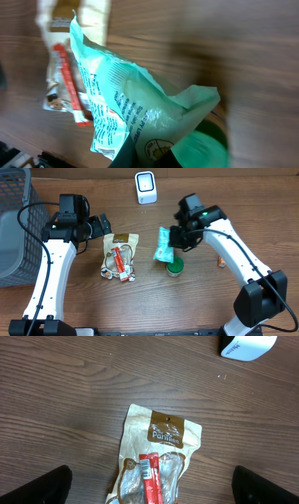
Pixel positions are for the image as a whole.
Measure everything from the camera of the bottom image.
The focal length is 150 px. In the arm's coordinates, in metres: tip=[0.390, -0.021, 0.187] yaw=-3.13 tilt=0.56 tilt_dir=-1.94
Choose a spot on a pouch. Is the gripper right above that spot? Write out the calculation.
Pouch: at (161, 436)
Spot straight below the gripper: (126, 445)
Offset right in the image ≈ 0.061 m
Offset up in the image ≈ 0.015 m
Image right, in the arm's axes = (cos(yaw), sin(yaw)) = (cos(-3.13), sin(-3.13)) = (-1.000, -0.012)
Image up, in the arm's axes = (-sin(yaw), cos(yaw)) = (0.012, -1.000)
Move = offset right × image right + offset up × image up = 0.061 × (-1.000, -0.012) + 0.015 × (0.012, -1.000) = (-0.061, -0.016) m
Goal = tip + move = (0.390, -0.021) + (-0.061, -0.016) = (0.329, -0.037) m
Distance to move = √((-0.061)² + (-0.016)²) = 0.063 m
Lined up (within 0.02 m)? 0.063 ≥ 0.02, so no
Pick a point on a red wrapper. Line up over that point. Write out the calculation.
Red wrapper: at (151, 480)
Spot straight below the gripper: (126, 445)
Offset right in the image ≈ 0.043 m
Offset up in the image ≈ -0.060 m
Image right, in the arm's axes = (cos(yaw), sin(yaw)) = (cos(-3.13), sin(-3.13)) = (-1.000, -0.012)
Image up, in the arm's axes = (-sin(yaw), cos(yaw)) = (0.012, -1.000)
Move = offset right × image right + offset up × image up = 0.043 × (-1.000, -0.012) + (-0.060) × (0.012, -1.000) = (-0.044, 0.059) m
Goal = tip + move = (0.390, -0.021) + (-0.044, 0.059) = (0.346, 0.038) m
Distance to move = √((-0.044)² + 0.059²) = 0.074 m
Lined up before moving (within 0.02 m)? 0.074 ≥ 0.02, so no
